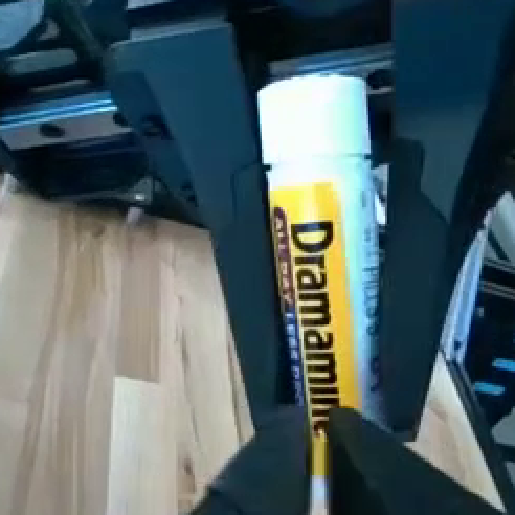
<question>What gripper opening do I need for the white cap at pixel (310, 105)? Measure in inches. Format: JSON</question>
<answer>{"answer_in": 0.7}</answer>
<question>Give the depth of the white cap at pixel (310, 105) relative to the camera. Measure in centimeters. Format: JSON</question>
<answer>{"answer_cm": 11.4}</answer>
